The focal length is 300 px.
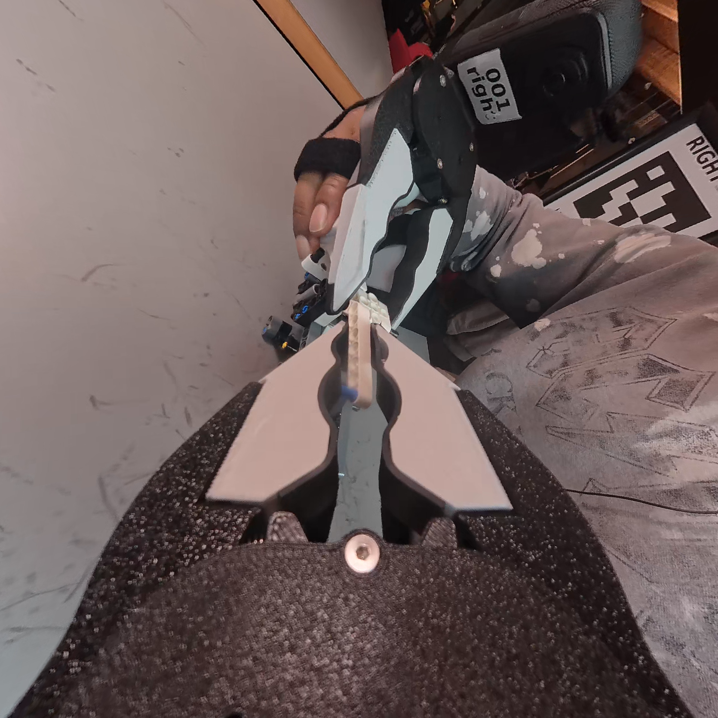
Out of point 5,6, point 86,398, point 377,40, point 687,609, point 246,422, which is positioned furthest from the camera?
point 377,40

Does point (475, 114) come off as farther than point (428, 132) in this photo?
Yes

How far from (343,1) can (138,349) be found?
873 mm

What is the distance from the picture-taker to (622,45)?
5.02 inches

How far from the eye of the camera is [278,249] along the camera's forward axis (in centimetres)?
25.7

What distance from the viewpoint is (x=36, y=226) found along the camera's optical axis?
0.140m

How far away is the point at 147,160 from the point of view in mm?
195

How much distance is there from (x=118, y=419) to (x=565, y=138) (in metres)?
1.208

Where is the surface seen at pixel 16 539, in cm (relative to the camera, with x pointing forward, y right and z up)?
(10.4, -11.8, -6.2)

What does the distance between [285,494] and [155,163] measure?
23.8cm

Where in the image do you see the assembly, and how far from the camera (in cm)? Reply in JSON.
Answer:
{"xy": [307, 307], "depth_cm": 17.0}

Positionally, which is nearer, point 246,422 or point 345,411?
point 246,422

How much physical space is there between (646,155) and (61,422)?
35.16 inches

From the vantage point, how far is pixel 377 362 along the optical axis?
123 mm

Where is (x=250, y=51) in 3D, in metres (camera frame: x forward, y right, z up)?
(0.340, -0.122, 0.347)

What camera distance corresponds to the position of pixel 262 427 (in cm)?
8.1

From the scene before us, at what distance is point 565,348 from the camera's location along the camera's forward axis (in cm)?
31.3

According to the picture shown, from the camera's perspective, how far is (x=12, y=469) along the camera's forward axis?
0.109 meters
